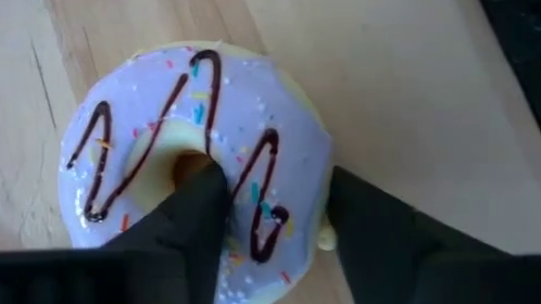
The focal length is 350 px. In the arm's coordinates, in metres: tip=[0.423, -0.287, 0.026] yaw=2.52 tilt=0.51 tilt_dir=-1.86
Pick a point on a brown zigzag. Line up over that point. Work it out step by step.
Brown zigzag: pixel (213, 93)
Spot straight below the gripper: (279, 179)
Error right in the image ≈ -0.015 m
Error up in the image ≈ 0.023 m
Image right, in the arm's axes = (cos(yaw), sin(yaw)) = (cos(2.52), sin(2.52)) = (-0.813, 0.582)
Image up, in the arm's axes = (-sin(yaw), cos(yaw)) = (-0.582, -0.813)
Move = error right * image right + error up * image up = -0.015 * (-0.813, 0.582) + 0.023 * (-0.582, -0.813) = (-0.001, -0.027) m
New position = tip + move = (0.423, -0.287) + (-0.001, -0.027) = (0.422, -0.314) m
Distance to move = sqrt((-0.001)^2 + (-0.027)^2) = 0.027 m
Lined up already (within 0.02 m)? 0.027 >= 0.02, so no
